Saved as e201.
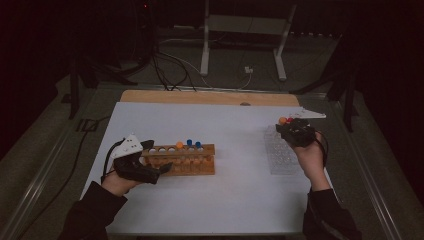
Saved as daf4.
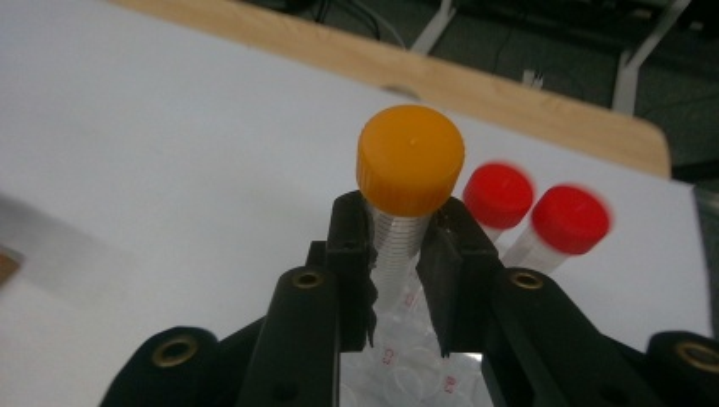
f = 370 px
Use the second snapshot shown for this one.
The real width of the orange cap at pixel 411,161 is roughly 0.6 inches.
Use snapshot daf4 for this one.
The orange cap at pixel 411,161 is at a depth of 2.2 inches.
